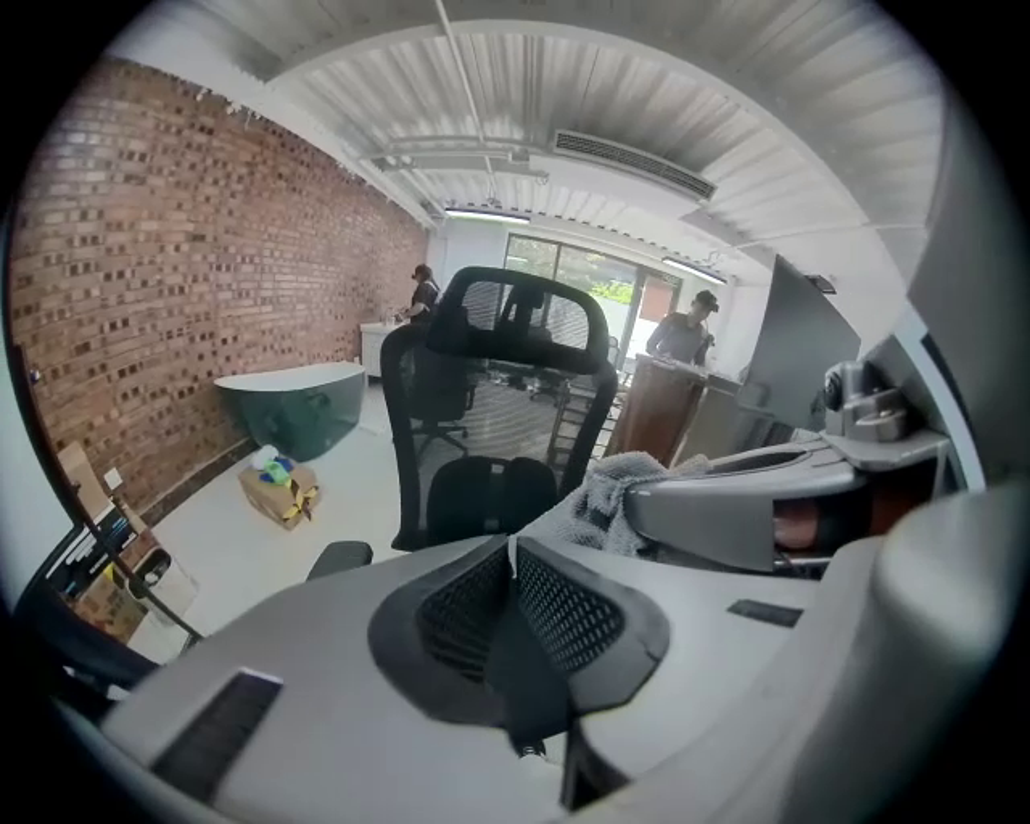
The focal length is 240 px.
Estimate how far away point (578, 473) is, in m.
0.58
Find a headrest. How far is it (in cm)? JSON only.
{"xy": [491, 313], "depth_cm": 40.0}
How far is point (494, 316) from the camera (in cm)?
40.4
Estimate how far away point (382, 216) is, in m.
2.16
